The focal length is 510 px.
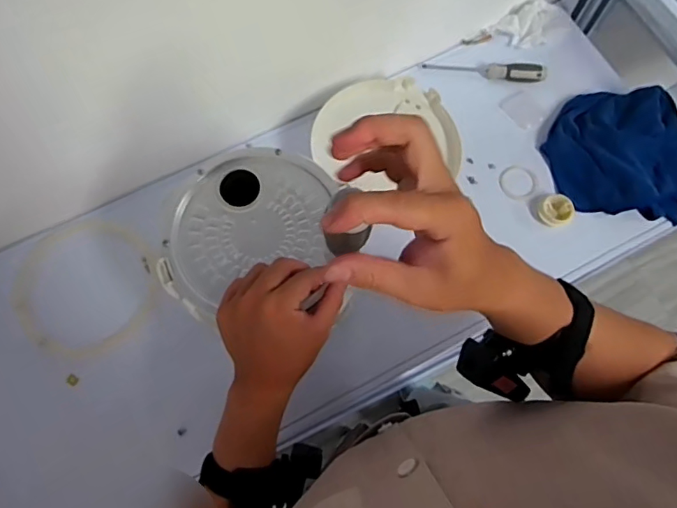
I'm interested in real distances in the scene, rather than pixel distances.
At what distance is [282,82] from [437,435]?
58.5cm

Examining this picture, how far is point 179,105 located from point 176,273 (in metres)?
0.35

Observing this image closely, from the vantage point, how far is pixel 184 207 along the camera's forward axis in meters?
0.53

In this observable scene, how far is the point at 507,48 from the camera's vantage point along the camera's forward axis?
832mm

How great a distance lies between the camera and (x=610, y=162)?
2.348 ft

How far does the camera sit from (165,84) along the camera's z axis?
2.430 ft

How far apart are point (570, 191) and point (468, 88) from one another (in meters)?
0.22

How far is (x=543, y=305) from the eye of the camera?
0.37 meters

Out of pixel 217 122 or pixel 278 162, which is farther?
pixel 217 122

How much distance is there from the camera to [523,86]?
0.81 m

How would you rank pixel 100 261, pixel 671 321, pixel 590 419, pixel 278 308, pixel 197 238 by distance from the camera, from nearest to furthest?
pixel 590 419
pixel 278 308
pixel 197 238
pixel 100 261
pixel 671 321

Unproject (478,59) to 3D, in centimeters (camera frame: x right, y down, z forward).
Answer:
(22.5, -31.3, 82.3)

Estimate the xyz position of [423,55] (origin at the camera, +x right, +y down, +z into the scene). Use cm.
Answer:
(13.9, -32.2, 83.0)

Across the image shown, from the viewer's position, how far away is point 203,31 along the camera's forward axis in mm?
738

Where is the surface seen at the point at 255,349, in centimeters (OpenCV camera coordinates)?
(-7.3, 8.4, 45.0)

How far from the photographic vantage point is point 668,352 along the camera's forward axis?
0.41 metres

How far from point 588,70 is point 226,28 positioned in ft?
1.89

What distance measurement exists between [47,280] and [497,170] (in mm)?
638

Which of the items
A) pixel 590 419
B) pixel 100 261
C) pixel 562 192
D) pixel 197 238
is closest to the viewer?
pixel 590 419

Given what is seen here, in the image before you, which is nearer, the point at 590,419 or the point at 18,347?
the point at 590,419

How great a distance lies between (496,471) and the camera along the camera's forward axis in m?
0.33

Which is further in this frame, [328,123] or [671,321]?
[671,321]

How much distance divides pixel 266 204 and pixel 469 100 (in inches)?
16.20
